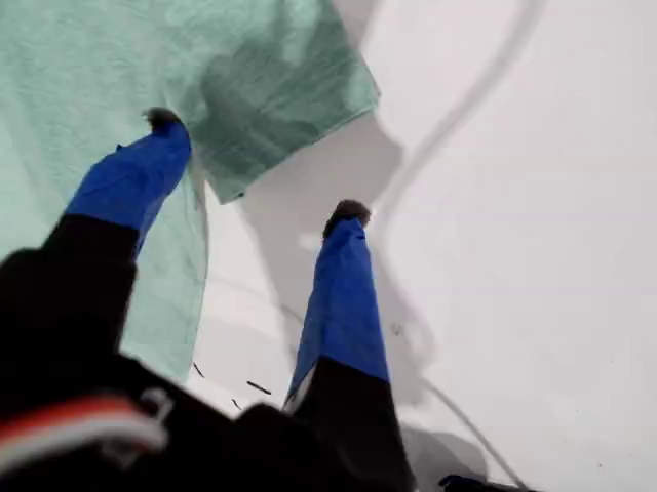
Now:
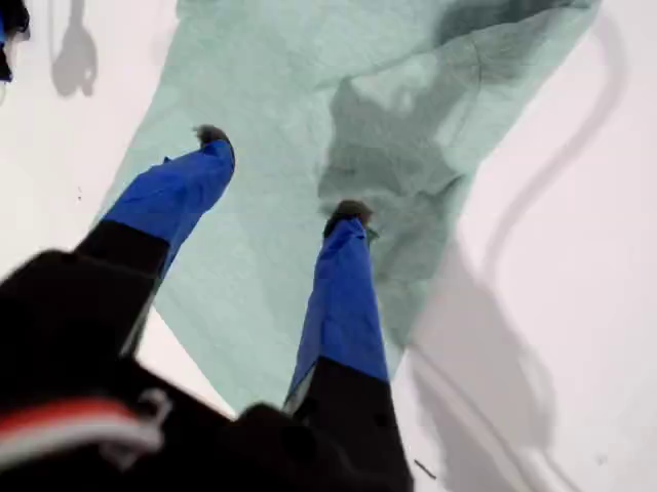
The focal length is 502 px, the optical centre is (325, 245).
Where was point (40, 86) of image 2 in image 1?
out of view
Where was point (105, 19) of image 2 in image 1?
out of view
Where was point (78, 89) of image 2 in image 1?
out of view
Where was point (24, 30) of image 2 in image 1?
out of view
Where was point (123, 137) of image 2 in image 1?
out of view
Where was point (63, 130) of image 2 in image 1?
out of view
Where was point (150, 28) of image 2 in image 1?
out of view
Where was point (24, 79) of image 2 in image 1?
out of view
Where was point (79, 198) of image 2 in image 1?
out of view
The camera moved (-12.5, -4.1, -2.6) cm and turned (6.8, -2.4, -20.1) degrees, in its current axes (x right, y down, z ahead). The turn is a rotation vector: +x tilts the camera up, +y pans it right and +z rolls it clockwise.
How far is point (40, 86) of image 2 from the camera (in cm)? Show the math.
Same point in image 1: out of view, so can't triangulate
Estimated depth ~ 41.9 cm
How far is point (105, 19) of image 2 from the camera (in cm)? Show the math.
Same point in image 1: out of view, so can't triangulate
Estimated depth ~ 36.8 cm
